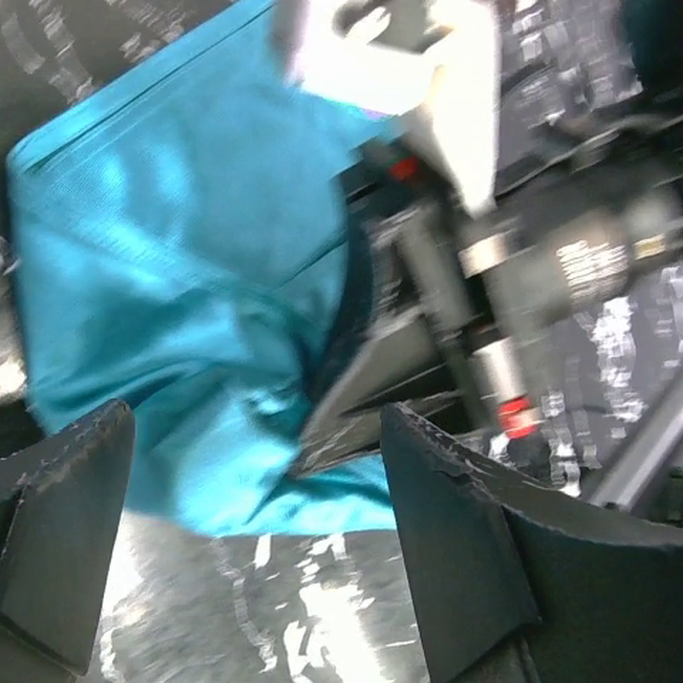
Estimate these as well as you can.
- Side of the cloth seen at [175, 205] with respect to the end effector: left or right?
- Left
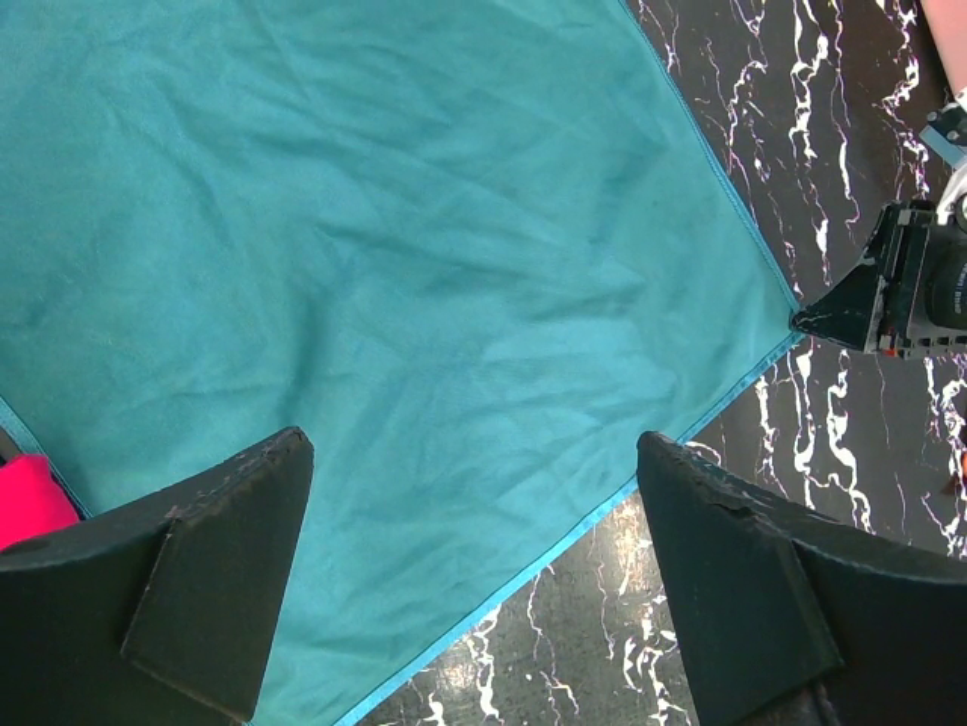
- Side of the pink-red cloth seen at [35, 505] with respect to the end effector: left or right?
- Left
